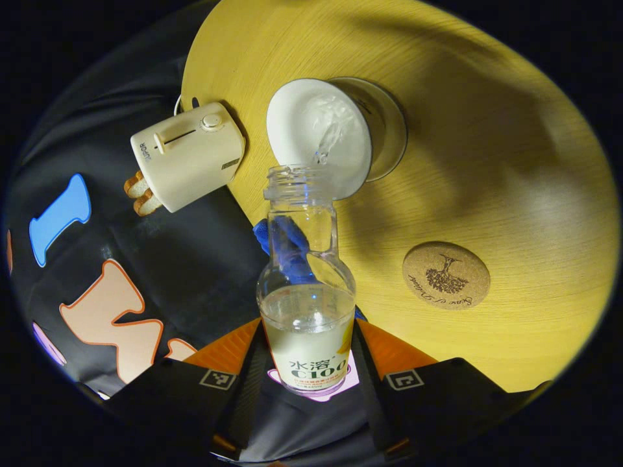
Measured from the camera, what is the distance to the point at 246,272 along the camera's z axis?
0.473 meters

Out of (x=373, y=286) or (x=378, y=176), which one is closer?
(x=378, y=176)

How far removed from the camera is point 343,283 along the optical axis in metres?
0.102

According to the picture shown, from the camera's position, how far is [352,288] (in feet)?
0.351

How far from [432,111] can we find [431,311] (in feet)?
0.802

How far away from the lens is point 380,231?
19.5cm

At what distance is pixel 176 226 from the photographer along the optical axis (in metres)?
0.395

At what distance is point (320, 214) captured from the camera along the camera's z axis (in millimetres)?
95

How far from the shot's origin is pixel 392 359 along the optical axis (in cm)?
7.7

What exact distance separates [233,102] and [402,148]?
0.260m

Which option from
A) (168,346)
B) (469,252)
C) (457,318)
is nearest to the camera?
(469,252)

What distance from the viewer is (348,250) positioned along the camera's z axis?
257mm

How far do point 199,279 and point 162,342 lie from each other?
200 mm

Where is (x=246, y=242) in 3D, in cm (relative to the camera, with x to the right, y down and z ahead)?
(-15.9, 2.4, 48.8)

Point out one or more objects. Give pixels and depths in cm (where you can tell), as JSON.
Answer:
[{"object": "clear glass saucer", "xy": [392, 126]}, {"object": "yellow wooden table", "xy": [513, 162]}, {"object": "round white teacup", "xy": [318, 137]}, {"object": "white label", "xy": [310, 357], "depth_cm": 9.4}]

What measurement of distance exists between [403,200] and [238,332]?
163mm

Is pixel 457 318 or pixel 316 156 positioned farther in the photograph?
pixel 457 318

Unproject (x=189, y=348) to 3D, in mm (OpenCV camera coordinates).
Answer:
(-276, 293, 339)
